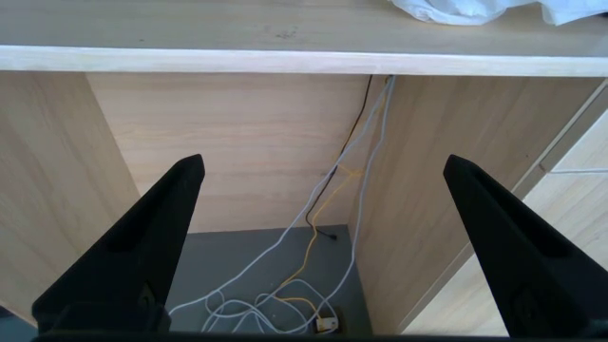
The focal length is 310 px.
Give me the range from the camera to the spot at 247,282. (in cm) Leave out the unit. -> 115.2
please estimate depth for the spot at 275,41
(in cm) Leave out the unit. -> 22.1
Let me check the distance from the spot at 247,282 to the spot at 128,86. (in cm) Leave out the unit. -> 75.6
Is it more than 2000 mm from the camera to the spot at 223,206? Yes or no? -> no
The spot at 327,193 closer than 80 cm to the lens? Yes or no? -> no
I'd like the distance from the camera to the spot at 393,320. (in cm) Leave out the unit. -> 91.9
